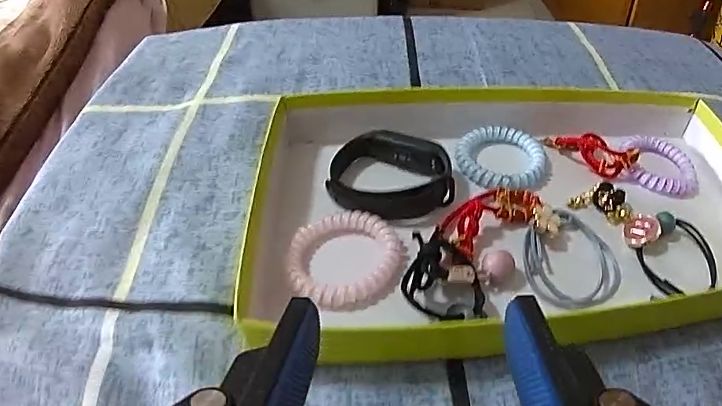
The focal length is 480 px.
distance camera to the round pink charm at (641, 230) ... 9.0 in
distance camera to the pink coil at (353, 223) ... 9.2 in
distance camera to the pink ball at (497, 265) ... 8.3 in
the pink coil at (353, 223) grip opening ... 2.1 in
